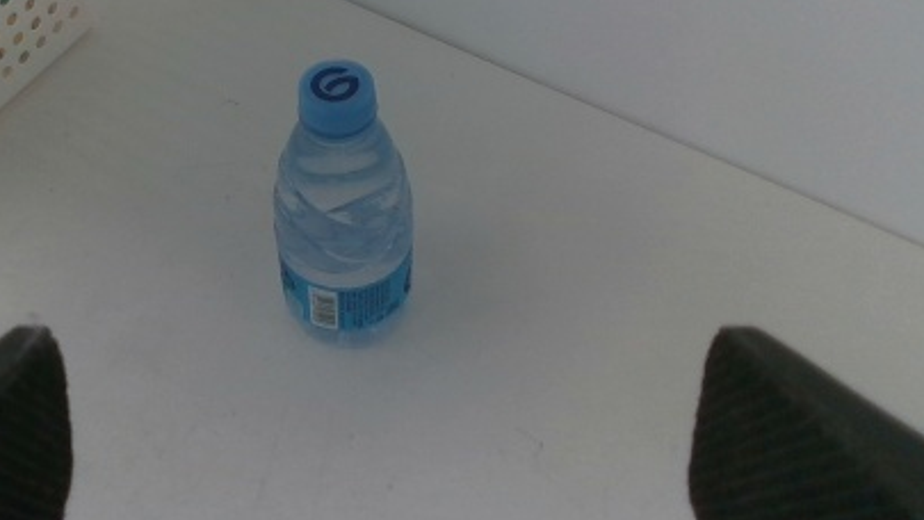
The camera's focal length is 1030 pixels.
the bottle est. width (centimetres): 6.1
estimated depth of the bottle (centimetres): 43.1
